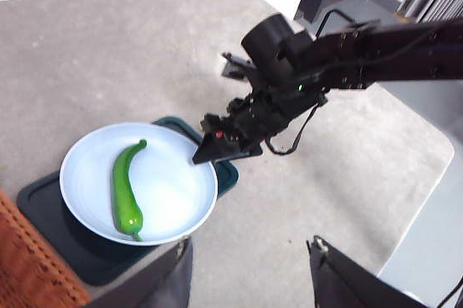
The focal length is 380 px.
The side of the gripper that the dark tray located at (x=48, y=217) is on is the left.
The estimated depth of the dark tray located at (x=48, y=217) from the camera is 46.7 centimetres.
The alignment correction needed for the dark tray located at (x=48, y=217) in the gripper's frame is 24.9 centimetres left and 14.4 centimetres down.
